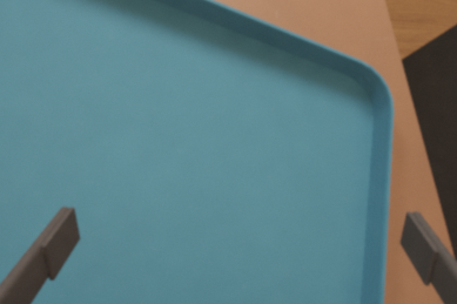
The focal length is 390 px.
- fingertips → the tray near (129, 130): 9.7 centimeters
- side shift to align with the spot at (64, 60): Left 8.9 centimeters
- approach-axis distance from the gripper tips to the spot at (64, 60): 9.0 centimeters
